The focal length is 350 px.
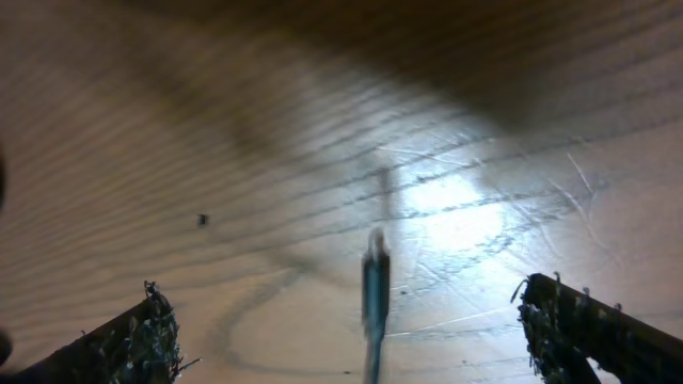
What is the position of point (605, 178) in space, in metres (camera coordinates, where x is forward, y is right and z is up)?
(0.107, 0.083, 0.004)

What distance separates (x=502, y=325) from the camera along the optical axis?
144 mm

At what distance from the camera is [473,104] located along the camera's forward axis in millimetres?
103

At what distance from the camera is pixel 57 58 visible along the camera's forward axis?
0.395 feet

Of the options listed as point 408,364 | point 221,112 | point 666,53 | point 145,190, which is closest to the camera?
point 666,53

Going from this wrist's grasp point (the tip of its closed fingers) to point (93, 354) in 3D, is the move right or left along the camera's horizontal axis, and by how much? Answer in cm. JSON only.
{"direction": "left", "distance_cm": 4.7}

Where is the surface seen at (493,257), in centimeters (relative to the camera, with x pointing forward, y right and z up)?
(12.9, 5.8, -2.5)

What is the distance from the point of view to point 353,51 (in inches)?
4.03

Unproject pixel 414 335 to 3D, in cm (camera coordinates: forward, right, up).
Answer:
(15.6, 3.5, -6.6)

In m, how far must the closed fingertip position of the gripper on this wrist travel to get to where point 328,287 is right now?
0.057

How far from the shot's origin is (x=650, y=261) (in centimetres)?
11.8

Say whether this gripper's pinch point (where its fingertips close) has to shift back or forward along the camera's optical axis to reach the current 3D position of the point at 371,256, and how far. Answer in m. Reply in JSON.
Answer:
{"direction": "forward", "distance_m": 0.044}

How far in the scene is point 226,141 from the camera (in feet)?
0.409

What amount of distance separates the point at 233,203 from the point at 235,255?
0.090ft

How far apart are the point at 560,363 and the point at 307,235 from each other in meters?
0.090

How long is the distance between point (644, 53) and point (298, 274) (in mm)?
136

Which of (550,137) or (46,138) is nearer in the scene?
(550,137)

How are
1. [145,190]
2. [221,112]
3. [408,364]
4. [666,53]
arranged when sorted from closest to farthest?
[666,53], [221,112], [145,190], [408,364]

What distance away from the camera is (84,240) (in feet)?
0.540

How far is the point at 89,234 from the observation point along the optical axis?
16.2 cm

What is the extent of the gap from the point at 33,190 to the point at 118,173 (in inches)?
1.95

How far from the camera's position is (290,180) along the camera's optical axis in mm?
128

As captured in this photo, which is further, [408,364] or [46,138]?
[408,364]

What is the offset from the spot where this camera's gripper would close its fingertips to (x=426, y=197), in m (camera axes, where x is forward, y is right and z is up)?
(0.027, 0.031, 0.032)

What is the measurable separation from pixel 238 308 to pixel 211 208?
0.058 metres

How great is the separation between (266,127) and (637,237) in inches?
5.13

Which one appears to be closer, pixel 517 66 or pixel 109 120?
pixel 517 66
